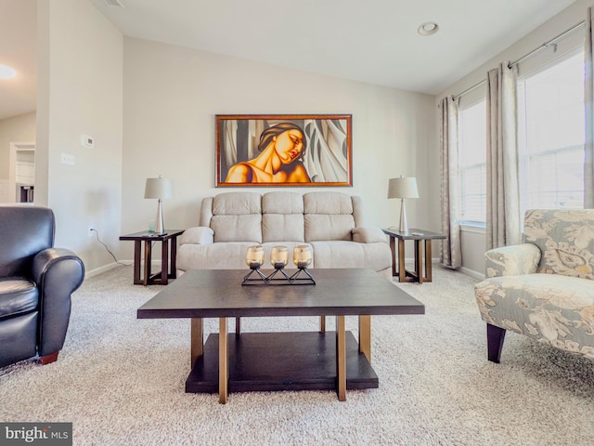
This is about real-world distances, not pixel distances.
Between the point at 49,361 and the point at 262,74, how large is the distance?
3.76 meters

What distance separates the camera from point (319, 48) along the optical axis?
11.0 feet

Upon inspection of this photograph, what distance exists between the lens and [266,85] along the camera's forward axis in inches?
154

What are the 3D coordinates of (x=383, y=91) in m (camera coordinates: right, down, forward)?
(1.21, -1.84, 3.97)

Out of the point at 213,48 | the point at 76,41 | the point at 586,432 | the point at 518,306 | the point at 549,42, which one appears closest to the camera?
the point at 586,432

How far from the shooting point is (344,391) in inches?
47.2

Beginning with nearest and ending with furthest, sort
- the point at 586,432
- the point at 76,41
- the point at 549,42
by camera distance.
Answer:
the point at 586,432 → the point at 549,42 → the point at 76,41

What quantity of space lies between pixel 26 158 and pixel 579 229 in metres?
7.15

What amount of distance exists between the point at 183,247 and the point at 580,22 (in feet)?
12.2

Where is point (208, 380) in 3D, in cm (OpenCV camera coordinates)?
(-39, 69, 125)

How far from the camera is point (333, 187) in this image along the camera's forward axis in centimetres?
392

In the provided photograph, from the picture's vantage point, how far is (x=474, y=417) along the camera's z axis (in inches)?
43.6

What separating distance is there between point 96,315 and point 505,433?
100 inches

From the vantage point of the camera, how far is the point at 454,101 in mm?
3570

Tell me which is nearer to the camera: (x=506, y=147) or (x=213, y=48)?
(x=506, y=147)

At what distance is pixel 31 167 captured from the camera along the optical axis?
493cm

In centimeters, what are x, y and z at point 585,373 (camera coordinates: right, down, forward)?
(142, 74, 140)

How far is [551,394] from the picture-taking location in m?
1.25

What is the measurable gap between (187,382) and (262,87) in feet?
12.1

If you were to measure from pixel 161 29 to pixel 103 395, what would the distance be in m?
3.97

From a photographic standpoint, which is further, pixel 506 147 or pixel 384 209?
pixel 384 209

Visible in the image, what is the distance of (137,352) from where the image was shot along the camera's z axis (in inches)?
63.6

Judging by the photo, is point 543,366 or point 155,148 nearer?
point 543,366
